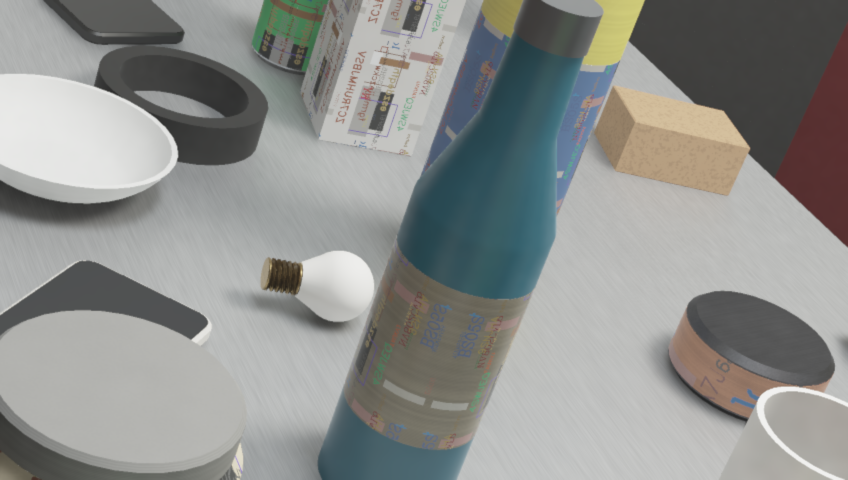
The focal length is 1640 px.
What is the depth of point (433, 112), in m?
1.091
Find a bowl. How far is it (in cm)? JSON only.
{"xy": [78, 141], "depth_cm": 88.7}
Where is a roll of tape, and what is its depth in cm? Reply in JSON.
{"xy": [195, 86], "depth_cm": 98.6}
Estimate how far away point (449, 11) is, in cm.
97.1
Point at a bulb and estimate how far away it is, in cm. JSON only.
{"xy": [323, 283], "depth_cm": 79.8}
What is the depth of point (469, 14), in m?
1.284
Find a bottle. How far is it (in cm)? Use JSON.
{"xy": [463, 266], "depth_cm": 63.4}
